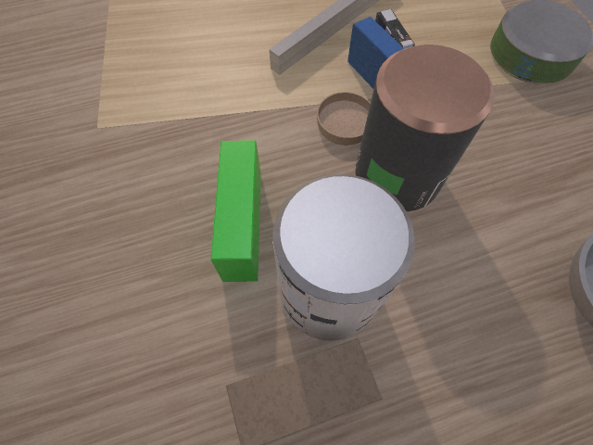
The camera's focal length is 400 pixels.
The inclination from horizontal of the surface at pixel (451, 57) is 0 degrees.
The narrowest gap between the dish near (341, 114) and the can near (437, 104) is 0.8 cm.
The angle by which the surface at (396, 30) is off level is 1 degree.
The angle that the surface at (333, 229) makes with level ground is 0 degrees.
